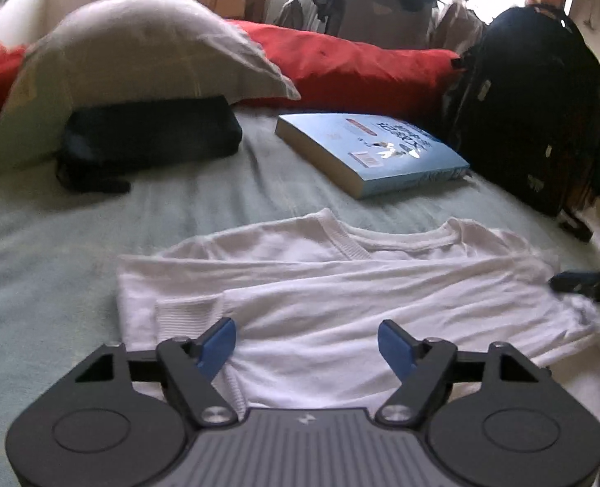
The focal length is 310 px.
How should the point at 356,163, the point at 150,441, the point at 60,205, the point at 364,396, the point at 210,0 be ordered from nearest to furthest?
1. the point at 150,441
2. the point at 364,396
3. the point at 60,205
4. the point at 356,163
5. the point at 210,0

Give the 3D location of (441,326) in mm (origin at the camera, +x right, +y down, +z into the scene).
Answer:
(100, 59, 196)

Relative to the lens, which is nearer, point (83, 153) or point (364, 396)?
point (364, 396)

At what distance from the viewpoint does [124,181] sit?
25.9 cm

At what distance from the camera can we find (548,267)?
0.887 ft

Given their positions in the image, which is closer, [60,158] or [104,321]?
[104,321]

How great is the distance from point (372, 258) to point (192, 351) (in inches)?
6.77

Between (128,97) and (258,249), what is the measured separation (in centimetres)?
26.5

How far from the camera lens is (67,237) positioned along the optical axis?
0.198m

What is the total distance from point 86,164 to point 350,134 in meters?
0.329

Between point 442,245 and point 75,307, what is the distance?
1.020 ft

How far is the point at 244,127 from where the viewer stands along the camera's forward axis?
409mm

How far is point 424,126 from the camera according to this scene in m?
0.597

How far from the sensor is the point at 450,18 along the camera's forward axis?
4.266ft

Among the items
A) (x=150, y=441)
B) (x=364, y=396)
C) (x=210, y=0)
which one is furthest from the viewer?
(x=210, y=0)

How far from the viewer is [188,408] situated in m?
0.062

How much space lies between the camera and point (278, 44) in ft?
1.904

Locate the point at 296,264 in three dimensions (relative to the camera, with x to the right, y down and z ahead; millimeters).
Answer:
(-2, 14, 216)

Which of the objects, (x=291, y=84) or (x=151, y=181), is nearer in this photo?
(x=151, y=181)

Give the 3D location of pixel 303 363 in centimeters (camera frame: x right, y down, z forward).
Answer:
(0.1, 6.5, 15.9)

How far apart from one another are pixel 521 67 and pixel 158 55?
0.608 metres

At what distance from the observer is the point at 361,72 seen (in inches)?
21.36

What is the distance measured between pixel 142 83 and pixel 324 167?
25.1 cm
